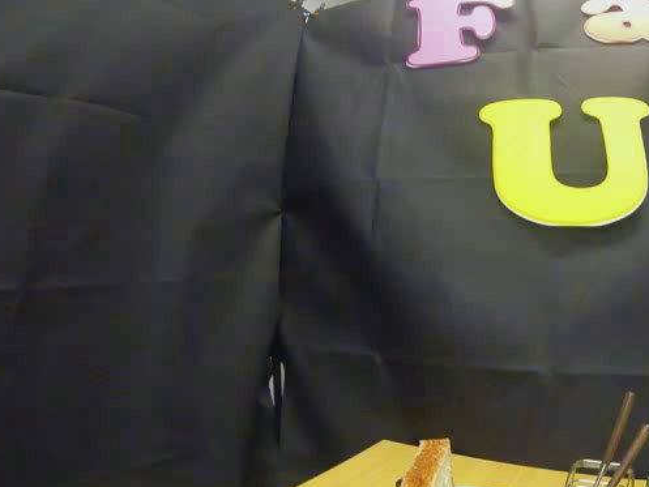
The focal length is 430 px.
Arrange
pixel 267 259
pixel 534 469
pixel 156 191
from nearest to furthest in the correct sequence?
pixel 534 469 → pixel 156 191 → pixel 267 259

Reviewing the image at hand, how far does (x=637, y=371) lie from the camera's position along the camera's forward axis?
0.508m

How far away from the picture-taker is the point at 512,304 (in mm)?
655

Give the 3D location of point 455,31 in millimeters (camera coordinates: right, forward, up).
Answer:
(262, 883, 611)

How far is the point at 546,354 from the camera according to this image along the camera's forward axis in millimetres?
600

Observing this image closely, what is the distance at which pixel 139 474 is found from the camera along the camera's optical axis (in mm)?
650

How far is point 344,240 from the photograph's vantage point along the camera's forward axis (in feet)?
2.887

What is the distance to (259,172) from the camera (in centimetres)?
96.5

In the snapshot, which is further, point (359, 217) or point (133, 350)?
point (359, 217)

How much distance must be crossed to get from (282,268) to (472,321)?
45.7 cm

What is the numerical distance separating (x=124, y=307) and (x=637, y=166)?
0.940 m

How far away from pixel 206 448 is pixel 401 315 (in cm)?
50.8

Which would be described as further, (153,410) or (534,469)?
(153,410)

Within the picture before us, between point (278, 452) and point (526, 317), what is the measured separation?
667mm

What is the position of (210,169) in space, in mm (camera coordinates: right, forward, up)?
(-243, 882, 190)

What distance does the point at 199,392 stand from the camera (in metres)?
0.788

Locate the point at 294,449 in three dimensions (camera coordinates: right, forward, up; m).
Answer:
(-0.086, 0.861, -0.523)

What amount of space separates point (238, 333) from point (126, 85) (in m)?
0.657

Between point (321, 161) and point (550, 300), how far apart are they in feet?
1.957

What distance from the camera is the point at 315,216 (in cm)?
93.9

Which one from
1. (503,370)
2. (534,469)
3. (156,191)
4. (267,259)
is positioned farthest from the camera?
(267,259)

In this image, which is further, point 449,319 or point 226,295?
point 226,295

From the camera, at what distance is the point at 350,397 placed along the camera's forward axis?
804mm
